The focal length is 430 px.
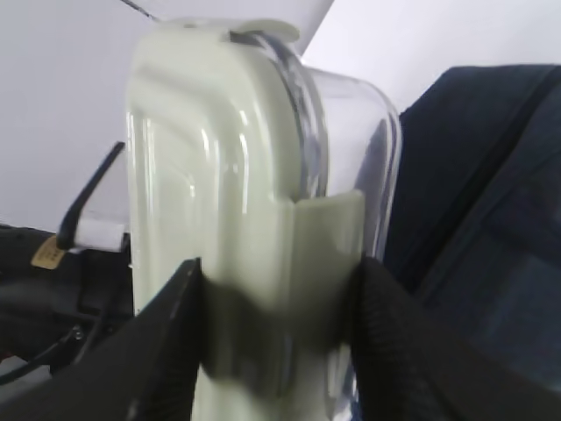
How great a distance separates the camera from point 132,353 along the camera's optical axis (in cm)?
7.4

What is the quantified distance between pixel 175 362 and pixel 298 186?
0.137ft

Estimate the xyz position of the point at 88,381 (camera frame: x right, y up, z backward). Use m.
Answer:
(-0.029, -0.028, -0.066)

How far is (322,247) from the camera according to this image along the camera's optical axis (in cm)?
9.5

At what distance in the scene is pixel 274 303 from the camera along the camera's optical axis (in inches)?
3.72

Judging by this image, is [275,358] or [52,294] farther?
[52,294]

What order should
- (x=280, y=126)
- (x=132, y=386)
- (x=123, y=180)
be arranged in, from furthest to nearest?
(x=123, y=180) > (x=280, y=126) > (x=132, y=386)

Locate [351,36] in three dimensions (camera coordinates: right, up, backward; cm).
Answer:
(10.1, 23.4, -63.9)

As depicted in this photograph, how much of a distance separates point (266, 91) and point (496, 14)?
463 mm

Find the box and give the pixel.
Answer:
[218, 192]

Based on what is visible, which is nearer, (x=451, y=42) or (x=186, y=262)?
(x=186, y=262)

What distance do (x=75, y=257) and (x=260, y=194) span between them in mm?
190

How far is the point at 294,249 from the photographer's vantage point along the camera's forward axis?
9.2 centimetres

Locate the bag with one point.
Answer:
(491, 219)

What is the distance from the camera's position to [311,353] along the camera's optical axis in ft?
0.334

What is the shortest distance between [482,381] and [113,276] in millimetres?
214

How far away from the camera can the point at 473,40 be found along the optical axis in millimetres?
469

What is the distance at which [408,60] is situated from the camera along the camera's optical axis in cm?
53.4

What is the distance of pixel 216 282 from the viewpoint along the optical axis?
0.103m
